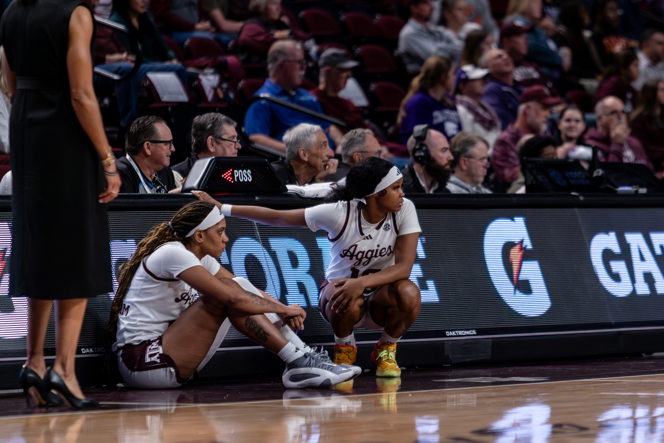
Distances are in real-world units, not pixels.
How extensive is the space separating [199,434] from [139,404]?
1695 millimetres

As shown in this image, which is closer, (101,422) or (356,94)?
(101,422)

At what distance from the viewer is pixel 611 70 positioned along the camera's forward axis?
2389 centimetres

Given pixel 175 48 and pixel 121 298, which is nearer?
pixel 121 298

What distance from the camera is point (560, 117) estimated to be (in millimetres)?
18187

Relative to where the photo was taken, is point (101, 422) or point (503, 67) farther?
point (503, 67)

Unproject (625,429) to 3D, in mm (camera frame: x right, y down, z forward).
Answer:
(1068, 756, 6164)

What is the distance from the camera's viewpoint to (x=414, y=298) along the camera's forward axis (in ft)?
31.6

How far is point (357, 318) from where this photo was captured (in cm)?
968

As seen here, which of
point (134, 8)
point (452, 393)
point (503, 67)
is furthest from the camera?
point (503, 67)

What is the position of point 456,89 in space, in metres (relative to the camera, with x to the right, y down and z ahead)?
(1.41, -1.50, 19.31)

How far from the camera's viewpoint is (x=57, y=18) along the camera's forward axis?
286 inches

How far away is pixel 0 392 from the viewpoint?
8937 millimetres

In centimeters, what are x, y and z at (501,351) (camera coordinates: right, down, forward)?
(109, 83, 1086)

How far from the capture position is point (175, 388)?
29.7 feet

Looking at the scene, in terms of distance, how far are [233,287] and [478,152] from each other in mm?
5451

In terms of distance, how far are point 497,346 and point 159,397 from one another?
3185 mm

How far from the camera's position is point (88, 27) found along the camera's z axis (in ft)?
24.0

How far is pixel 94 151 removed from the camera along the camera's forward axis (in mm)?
7480

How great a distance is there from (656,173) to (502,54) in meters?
2.62

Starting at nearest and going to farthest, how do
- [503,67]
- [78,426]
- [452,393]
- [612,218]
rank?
1. [78,426]
2. [452,393]
3. [612,218]
4. [503,67]

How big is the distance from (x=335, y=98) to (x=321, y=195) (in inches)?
261

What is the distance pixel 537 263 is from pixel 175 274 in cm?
349
